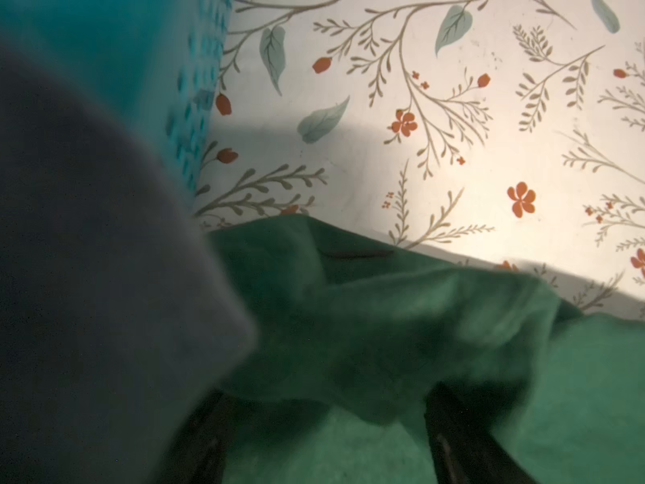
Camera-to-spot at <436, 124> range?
Roughly 13.7 centimetres.

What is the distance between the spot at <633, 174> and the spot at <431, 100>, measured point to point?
Roughly 12.0 centimetres.

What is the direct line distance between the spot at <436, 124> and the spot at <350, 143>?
That's roughly 4.7 centimetres.

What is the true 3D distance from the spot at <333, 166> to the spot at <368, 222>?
I get 3.0 centimetres.

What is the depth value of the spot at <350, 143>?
About 13.1 centimetres from the camera.

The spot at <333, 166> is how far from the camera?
I'd say 12.9 centimetres.

